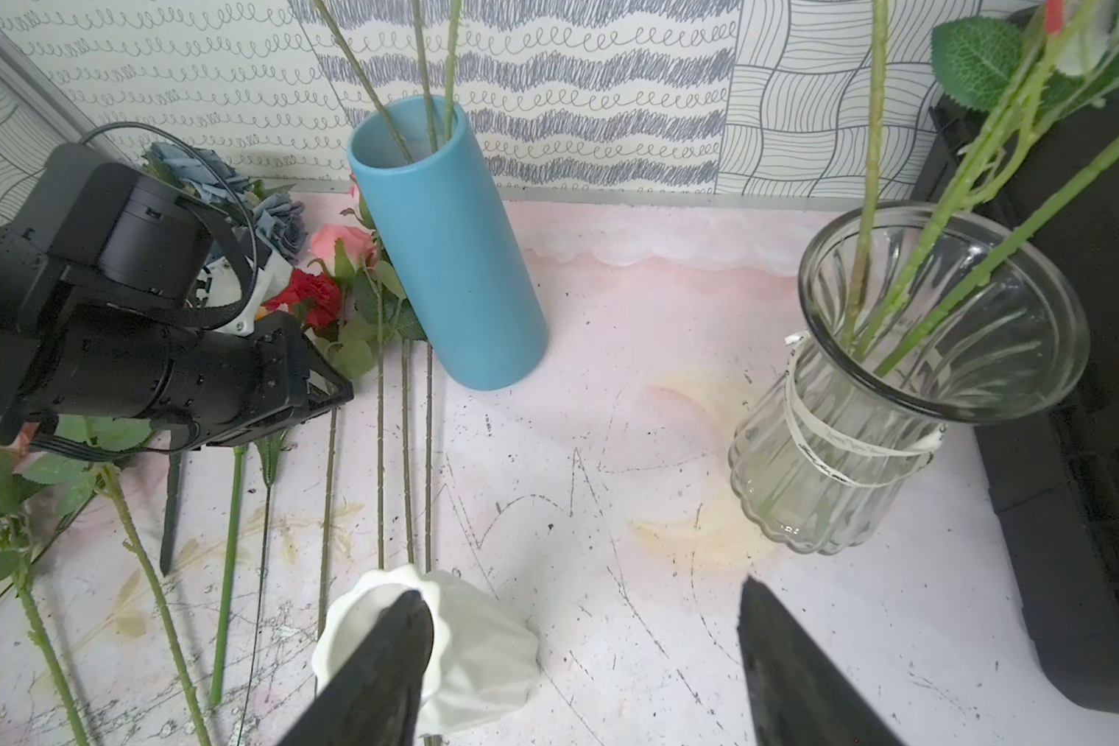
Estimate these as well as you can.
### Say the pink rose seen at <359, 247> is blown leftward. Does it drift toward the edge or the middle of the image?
The edge.

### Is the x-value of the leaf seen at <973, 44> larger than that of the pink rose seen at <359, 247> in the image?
Yes.

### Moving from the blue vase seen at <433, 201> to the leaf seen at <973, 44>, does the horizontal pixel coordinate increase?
Yes.

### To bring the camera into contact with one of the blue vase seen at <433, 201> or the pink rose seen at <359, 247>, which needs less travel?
The blue vase.

